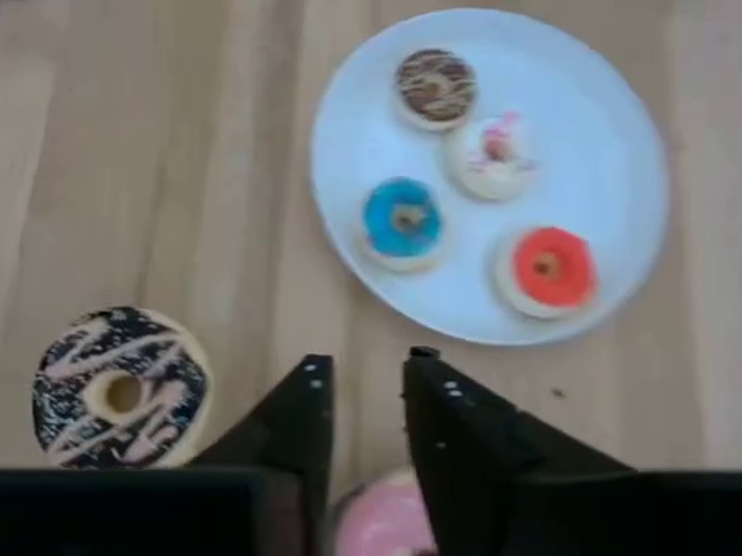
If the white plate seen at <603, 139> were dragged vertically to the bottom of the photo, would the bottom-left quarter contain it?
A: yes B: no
B
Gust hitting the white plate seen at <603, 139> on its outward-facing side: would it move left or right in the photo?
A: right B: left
B
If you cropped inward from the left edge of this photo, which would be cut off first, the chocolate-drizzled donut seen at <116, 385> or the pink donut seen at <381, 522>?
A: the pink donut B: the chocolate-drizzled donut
B
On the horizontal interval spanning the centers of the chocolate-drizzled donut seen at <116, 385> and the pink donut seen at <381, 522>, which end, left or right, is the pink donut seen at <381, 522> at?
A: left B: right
B
